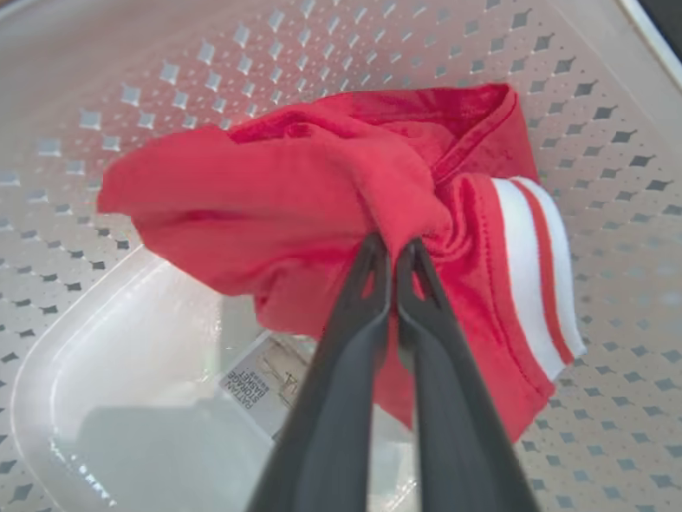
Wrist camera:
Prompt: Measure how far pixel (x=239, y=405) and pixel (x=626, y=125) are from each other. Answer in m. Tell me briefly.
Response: Looks like 0.226 m.

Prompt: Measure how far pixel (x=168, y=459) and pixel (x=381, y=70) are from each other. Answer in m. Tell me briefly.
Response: Looks like 0.207 m.

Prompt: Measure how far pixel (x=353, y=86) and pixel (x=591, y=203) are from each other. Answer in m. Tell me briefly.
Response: Looks like 0.129 m.

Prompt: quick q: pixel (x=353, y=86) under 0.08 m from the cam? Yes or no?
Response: No.

